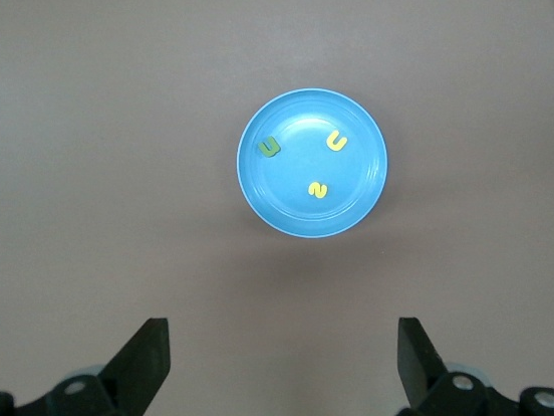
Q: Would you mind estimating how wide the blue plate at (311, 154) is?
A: 19.6 centimeters.
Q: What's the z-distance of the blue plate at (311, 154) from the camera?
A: 52.7 centimeters.
